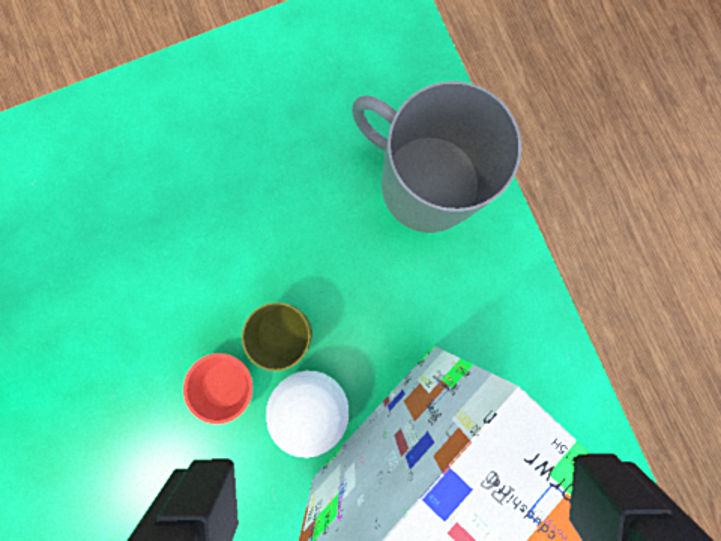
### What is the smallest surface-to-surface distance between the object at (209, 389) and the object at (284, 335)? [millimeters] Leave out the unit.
13

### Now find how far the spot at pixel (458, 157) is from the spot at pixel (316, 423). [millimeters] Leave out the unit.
263

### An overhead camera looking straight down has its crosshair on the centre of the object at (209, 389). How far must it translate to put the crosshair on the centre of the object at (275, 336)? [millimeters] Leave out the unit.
68

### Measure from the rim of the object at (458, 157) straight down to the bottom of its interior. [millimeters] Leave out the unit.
94

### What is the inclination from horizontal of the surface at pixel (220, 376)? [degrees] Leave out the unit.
0

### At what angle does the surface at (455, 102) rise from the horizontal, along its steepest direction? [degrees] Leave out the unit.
90

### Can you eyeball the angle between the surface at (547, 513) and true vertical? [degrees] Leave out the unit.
90

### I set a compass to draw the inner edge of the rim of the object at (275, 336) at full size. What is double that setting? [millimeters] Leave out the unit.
51

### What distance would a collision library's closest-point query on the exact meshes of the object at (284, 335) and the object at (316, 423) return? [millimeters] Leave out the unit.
7

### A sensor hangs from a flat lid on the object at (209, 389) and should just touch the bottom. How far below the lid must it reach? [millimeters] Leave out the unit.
19

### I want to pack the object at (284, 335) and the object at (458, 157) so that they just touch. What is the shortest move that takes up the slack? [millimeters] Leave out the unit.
117

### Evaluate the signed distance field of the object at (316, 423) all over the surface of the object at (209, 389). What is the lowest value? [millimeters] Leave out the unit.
17

